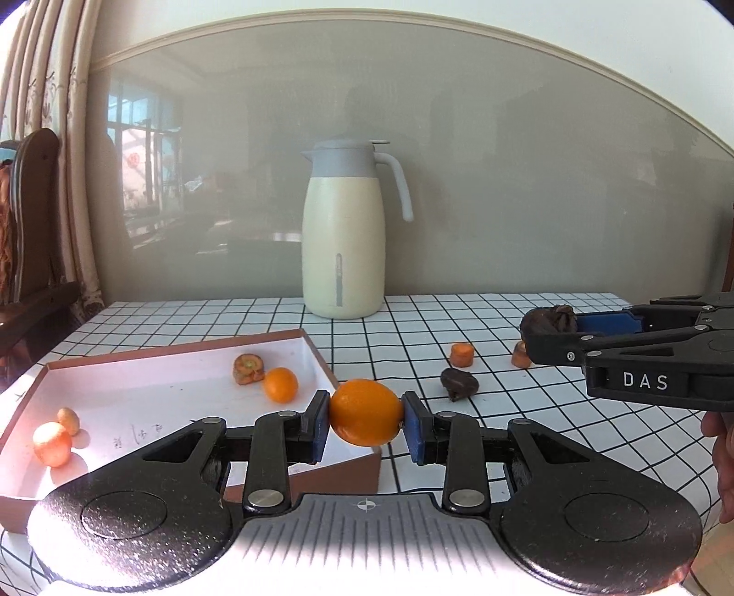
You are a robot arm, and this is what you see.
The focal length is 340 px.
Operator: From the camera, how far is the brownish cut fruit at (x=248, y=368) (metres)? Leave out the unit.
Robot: 0.346
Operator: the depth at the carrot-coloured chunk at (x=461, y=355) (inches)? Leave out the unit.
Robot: 15.5
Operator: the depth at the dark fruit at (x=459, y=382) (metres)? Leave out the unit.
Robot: 0.332
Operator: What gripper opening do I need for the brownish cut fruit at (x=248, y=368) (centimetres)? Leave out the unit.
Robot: 3.4
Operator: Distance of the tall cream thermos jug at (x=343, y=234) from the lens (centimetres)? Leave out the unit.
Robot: 48.0
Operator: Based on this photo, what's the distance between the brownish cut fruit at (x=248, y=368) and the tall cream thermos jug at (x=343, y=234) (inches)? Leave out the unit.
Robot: 9.3
